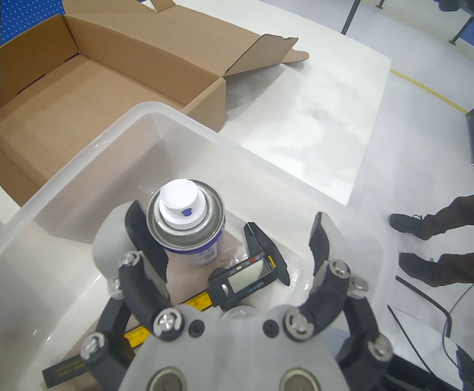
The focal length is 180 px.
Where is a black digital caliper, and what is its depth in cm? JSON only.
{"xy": [247, 274], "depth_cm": 16.4}
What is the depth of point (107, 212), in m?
0.14
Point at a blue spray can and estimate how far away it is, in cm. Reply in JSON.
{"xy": [186, 221], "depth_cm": 9.4}
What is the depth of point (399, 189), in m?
1.12
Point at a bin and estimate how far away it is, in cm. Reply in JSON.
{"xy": [121, 148], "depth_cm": 12.4}
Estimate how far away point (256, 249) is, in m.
0.18
